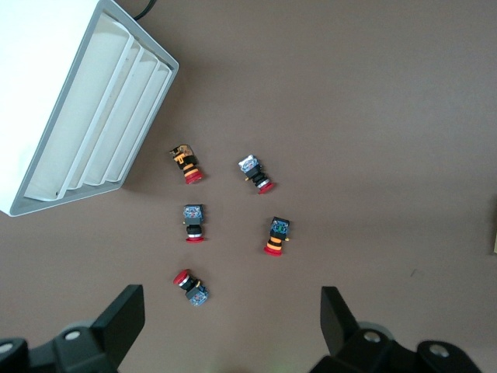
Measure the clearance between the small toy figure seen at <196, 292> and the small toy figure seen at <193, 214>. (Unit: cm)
6.5 centimeters

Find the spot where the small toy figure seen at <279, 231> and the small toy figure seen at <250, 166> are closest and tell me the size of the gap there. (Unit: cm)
5.4 centimeters

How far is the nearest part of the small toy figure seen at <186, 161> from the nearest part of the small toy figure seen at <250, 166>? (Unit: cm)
7.8 centimeters

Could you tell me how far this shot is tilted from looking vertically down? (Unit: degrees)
8 degrees

